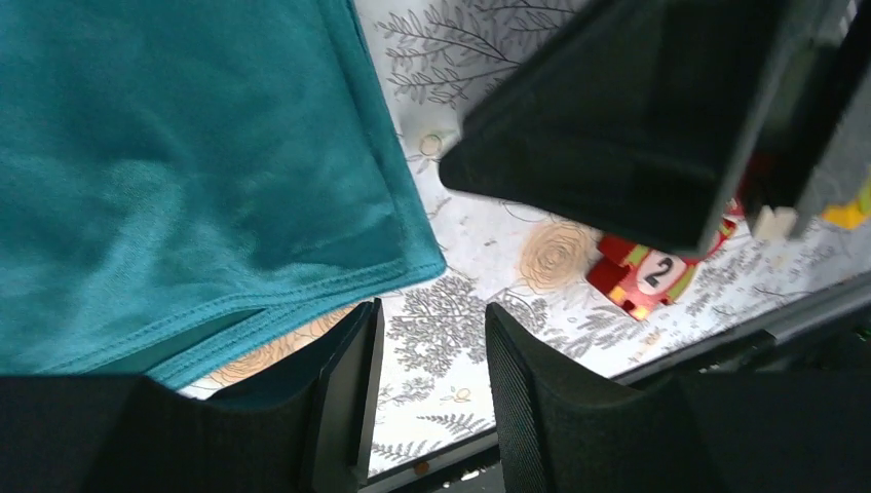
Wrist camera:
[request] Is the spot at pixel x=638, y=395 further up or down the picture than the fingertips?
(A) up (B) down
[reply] (B)
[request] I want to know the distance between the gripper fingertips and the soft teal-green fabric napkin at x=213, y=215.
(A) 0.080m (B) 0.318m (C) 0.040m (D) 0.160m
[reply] (A)
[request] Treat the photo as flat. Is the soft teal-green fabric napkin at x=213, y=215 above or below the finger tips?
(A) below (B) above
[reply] (B)
